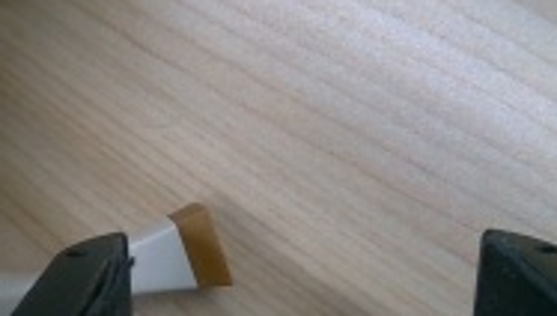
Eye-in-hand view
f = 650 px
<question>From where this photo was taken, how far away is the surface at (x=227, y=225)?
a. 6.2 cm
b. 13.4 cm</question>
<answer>b</answer>
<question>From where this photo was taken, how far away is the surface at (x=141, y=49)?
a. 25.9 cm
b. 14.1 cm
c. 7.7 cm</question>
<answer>b</answer>
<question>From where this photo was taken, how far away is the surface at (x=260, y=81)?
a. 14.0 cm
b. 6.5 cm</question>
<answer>a</answer>
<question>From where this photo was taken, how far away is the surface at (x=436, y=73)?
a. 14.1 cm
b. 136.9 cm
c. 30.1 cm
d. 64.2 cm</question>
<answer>a</answer>
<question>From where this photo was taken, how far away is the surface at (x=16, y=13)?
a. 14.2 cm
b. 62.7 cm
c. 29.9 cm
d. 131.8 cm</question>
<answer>a</answer>
